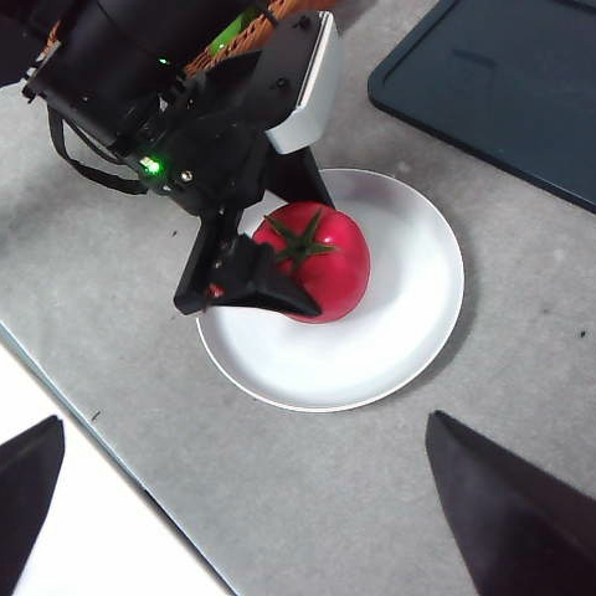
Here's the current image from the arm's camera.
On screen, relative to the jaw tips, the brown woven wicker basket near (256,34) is higher.
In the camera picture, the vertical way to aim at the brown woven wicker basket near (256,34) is up.
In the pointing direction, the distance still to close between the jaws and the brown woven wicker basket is 39 cm.
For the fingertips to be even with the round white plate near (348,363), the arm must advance 23 cm.
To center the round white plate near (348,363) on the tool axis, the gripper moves 7 cm to the right and 10 cm down.
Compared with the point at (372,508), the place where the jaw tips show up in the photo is higher.
